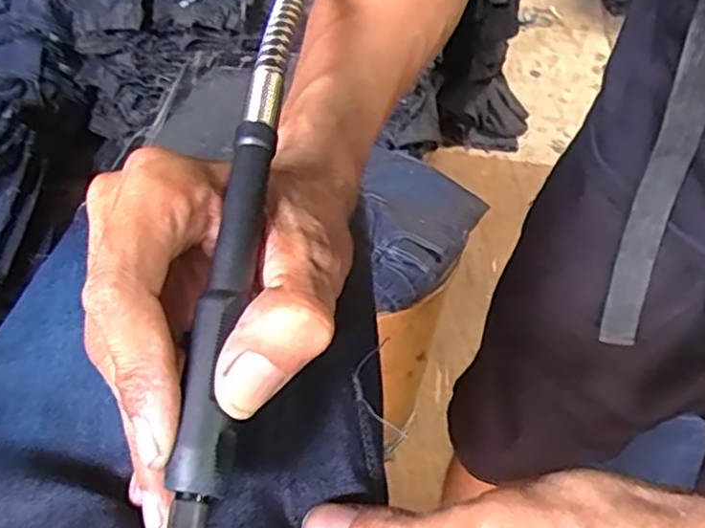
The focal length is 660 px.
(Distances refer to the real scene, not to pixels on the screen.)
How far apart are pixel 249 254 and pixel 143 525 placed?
9.0cm

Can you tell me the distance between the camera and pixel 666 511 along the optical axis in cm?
16.2

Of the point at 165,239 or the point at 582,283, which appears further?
the point at 582,283

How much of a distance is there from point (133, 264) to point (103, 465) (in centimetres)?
8.5

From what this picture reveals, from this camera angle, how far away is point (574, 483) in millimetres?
169

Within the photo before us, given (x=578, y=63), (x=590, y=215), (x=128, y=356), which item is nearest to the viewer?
(x=128, y=356)

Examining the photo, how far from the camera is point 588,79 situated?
2674mm

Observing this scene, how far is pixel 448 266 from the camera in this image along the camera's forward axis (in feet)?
3.35

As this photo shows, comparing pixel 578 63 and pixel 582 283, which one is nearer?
pixel 582 283

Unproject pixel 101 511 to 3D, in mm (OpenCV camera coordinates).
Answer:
(-79, 78, 200)

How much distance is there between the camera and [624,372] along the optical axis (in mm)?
542

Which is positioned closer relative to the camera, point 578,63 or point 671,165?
point 671,165

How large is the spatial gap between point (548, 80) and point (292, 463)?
2.56m

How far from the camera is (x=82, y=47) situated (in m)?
1.57

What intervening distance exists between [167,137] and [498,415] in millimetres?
433

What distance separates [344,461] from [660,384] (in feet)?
1.24

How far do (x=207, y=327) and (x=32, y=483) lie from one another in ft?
0.28

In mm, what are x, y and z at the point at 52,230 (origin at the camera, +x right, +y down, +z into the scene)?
(-771, -88, 1646)

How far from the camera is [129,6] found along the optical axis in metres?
1.45

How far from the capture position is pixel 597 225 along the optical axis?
1.635 feet

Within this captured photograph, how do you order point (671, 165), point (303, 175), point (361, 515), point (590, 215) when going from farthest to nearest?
point (590, 215) → point (671, 165) → point (303, 175) → point (361, 515)

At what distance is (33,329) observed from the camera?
0.27m

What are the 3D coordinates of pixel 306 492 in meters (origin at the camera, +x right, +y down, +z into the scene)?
(-0.016, 0.077, 0.219)
